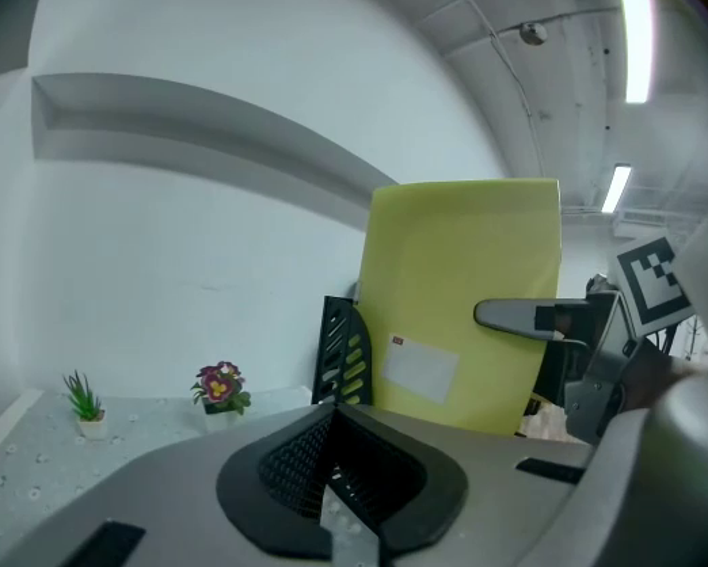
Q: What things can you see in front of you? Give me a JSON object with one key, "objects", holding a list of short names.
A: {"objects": ["yellow folder with a white label", "black slotted holder", "black mesh container", "spiky green plant in a white pot", "flowering plant in a white pot", "black and white square marker", "ceiling lights", "white wall with a recess"]}
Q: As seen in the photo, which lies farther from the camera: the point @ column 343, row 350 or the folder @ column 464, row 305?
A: Looks like the point @ column 343, row 350.
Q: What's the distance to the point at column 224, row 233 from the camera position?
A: Close to 48.3 cm.
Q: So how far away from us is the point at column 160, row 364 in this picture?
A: The camera is 36.4 cm from the point at column 160, row 364.
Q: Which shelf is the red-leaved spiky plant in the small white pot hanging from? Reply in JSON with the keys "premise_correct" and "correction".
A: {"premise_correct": false, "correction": "The spiky plant in the small white pot has green leaves, and it stands on the pale patterned surface rather than hanging from a shelf."}
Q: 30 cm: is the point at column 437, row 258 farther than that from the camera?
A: Nope.
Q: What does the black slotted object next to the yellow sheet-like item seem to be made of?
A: It seems to be made of plastic.
